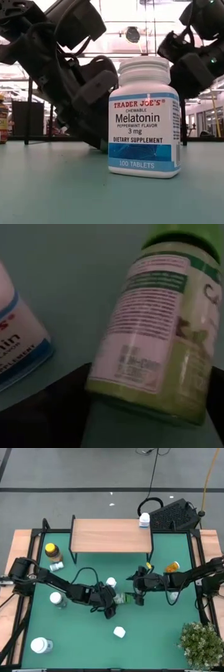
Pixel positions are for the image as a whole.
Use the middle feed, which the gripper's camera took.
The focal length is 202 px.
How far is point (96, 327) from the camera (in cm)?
11.8
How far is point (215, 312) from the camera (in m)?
0.079
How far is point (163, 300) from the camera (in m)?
0.072
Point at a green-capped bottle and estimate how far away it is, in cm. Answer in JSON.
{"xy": [167, 330], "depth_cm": 6.9}
